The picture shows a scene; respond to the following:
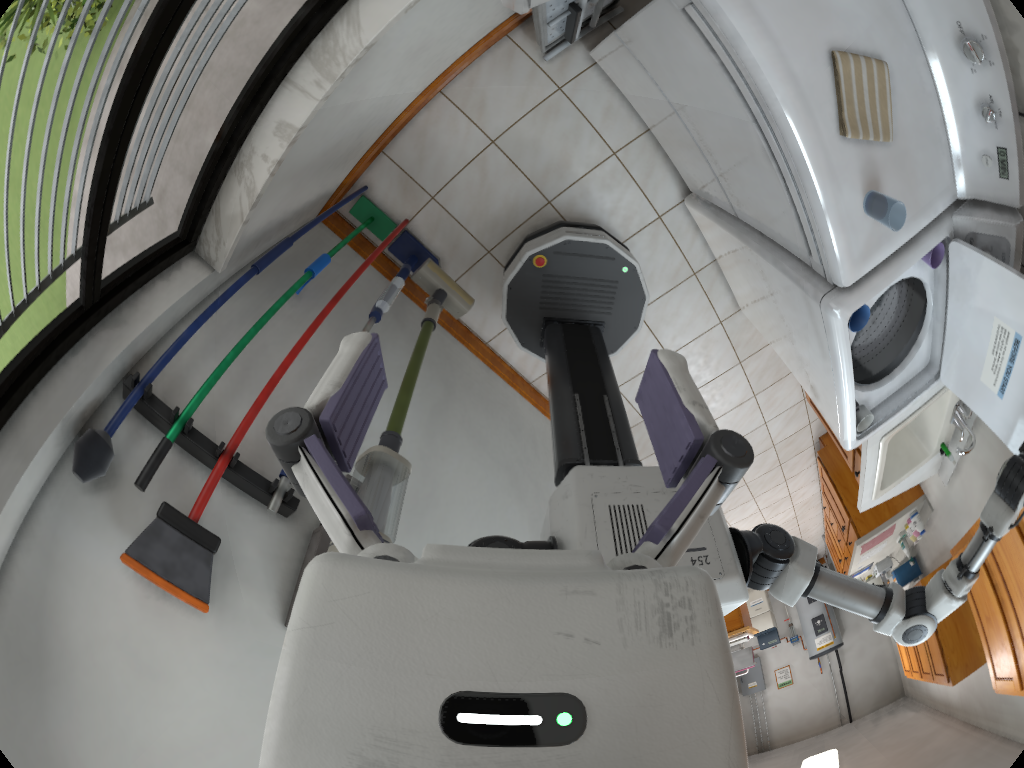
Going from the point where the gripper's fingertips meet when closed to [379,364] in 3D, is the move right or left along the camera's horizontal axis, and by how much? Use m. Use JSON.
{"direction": "left", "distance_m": 0.048}

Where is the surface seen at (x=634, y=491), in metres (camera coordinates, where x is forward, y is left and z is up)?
(0.598, -0.206, -0.181)

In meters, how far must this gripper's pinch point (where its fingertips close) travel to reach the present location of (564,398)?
0.944

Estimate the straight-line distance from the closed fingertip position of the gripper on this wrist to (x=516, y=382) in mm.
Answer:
1720

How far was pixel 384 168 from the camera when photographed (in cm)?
125.7

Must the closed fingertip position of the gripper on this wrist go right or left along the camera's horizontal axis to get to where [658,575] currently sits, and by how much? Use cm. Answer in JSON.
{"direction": "right", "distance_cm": 2.3}

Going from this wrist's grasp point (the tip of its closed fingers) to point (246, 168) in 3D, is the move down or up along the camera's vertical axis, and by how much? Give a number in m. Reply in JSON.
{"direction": "up", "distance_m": 0.432}

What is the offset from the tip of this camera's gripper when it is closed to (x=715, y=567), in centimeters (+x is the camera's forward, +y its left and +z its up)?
(34.4, -31.4, -29.0)

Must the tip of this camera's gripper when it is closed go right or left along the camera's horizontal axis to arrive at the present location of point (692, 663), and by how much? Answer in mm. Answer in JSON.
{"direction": "right", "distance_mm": 26}

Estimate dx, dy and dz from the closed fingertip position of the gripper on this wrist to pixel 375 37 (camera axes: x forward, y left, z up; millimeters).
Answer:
(287, 233, 583)

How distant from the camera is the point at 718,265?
1475 millimetres

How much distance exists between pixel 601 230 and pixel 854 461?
65.05 inches

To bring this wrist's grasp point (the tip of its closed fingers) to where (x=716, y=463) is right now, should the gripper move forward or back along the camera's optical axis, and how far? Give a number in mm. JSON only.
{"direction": "back", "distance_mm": 46}

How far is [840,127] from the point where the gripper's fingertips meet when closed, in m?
0.738

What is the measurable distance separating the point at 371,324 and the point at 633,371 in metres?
1.317

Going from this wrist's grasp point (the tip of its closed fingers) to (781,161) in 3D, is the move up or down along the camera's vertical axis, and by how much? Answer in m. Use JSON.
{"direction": "up", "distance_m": 0.402}

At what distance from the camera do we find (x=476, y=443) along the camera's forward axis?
1369 millimetres

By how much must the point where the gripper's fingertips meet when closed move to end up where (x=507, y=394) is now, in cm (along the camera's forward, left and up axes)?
(161.3, 2.2, -5.5)

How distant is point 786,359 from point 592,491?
114.5cm

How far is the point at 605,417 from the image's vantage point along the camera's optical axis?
3.328 feet
